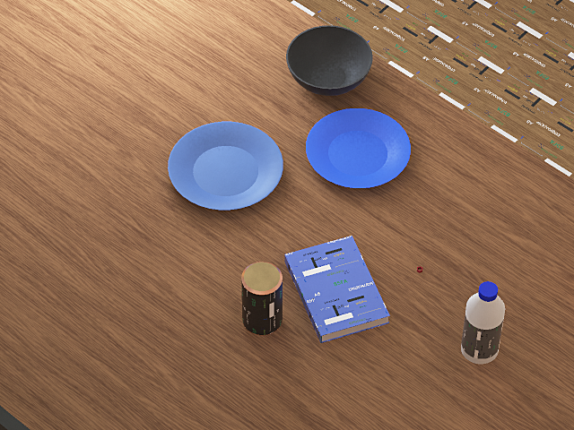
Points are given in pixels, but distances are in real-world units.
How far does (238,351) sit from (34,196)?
0.484 metres

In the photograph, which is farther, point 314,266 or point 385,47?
point 385,47

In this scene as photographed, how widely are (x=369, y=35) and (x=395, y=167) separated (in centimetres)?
124.9

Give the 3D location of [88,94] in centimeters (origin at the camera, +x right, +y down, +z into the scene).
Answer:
(-36.1, -21.9, 346.0)

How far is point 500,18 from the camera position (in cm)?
457.4

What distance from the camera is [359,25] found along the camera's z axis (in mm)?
4557

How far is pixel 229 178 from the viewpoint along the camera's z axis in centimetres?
333.3

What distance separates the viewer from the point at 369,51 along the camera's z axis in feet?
11.327

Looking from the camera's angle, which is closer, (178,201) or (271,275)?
(271,275)

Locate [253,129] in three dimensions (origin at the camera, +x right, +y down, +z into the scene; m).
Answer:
(-0.060, -0.152, 3.384)

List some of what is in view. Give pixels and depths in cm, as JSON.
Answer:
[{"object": "bowl", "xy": [329, 59], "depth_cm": 350.8}, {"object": "can", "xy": [262, 298], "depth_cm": 304.7}]

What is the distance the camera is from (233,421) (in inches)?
119.27

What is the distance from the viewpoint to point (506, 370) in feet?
10.144

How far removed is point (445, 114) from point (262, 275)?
0.571m

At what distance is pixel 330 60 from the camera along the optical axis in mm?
3507

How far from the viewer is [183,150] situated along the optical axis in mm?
3360

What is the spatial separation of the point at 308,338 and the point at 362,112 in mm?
490

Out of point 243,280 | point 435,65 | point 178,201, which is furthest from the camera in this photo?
point 435,65
